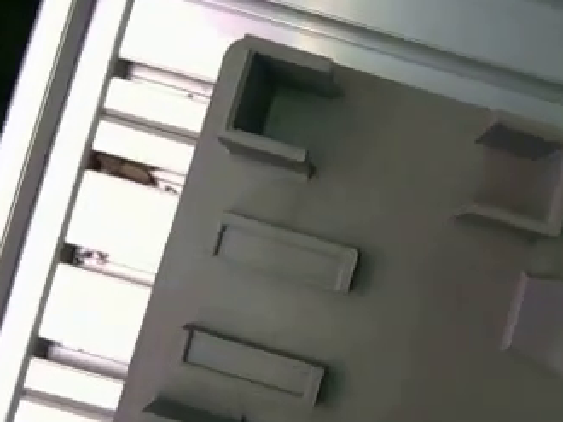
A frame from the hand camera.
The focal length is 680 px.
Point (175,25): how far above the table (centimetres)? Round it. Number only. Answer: 0
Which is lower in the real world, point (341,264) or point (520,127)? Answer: point (341,264)
